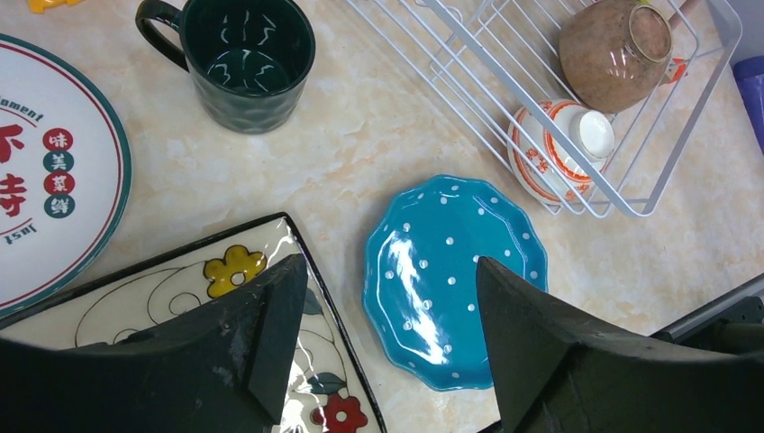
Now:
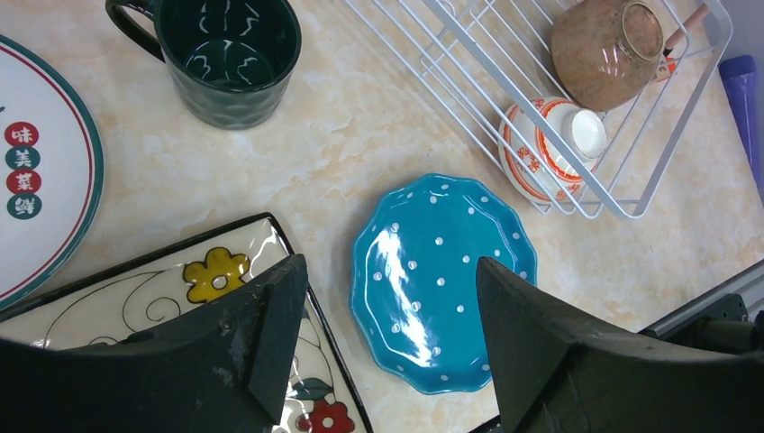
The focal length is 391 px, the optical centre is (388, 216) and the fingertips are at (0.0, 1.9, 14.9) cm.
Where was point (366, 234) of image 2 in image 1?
[378, 233]
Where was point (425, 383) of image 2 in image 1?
[437, 380]
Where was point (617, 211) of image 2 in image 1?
[627, 210]
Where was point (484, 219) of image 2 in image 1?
[494, 220]
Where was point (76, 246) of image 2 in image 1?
[104, 244]
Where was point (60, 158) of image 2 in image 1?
[92, 161]
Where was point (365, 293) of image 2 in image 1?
[377, 291]
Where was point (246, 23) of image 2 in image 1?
[263, 32]
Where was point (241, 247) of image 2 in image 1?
[258, 245]
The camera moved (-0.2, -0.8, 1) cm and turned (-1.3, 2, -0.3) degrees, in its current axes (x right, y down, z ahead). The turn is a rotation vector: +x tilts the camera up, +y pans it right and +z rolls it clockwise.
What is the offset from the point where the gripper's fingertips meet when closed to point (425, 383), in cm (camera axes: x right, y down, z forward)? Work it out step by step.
Same point in image 1: (437, 380)
Lens distortion: small
With the camera's turn undone = (437, 380) rotated by (1.3, -2, 0.3) degrees = (422, 369)
Shift in y = 369 − 383 = -14 px
Pixels from centre = 369 − 216 = 153 px
Depth = (focal length × move down − pixels from centre × move ahead) ÷ shift = (391 × (-0.8) − 153 × 1) ÷ (-14) = (-312.8 − 153) ÷ (-14) = -465.8 ÷ (-14) = 33.3 cm
Right of the camera = (x − centre x) × depth ÷ focal length = (425 − 388) × 33.3 ÷ 391 = 3.2 cm
Down from the camera = (y − centre y) × depth ÷ focal length = (383 − 216) × 33.3 ÷ 391 = 14.2 cm
From the fingertips = (right, down, depth) − fingertips = (3.2, 14.2, 33.3) − (0.0, 1.9, 14.9) = (3.2, 12.3, 18.4) cm
Between the fingers? no
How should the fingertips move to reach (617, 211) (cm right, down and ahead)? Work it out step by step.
Same point in image 1: (627, 210)
Lens distortion: small
With the camera's turn undone = (627, 210) rotated by (1.3, -2, 0.3) degrees = (609, 203)
Shift in x = 609 − 617 = -8 px, too small to triangulate
Depth ≈ 32.1 cm
Right of the camera ≈ 19.0 cm
Down from the camera ≈ -0.4 cm
From the fingertips = (right, down, depth) − fingertips = (19.0, -0.4, 32.1) − (0.0, 1.9, 14.9) = (19.0, -2.3, 17.2) cm
Between the fingers? no
